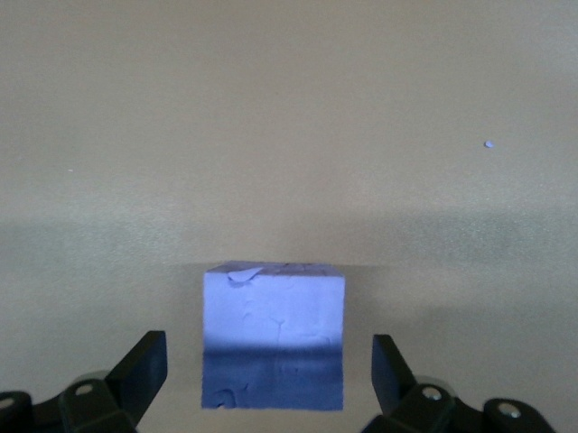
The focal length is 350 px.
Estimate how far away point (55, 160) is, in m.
0.22
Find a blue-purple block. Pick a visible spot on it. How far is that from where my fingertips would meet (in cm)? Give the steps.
Where the fingertips would meet: at (269, 352), depth ~ 16.4 cm
Blue-purple block: at (274, 315), depth ~ 15.1 cm
Forward = object depth - fingertip depth = 15.1 - 16.4 = -1.3 cm
Right of the fingertips ~ 0.3 cm
Down from the fingertips ~ -2.1 cm
Distance = sqrt(forward**2 + right**2 + down**2) = sqrt((-1.3)**2 + 0.3**2 + (-2.1)**2) = 2.5 cm
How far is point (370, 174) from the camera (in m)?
0.21
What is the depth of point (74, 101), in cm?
21.8
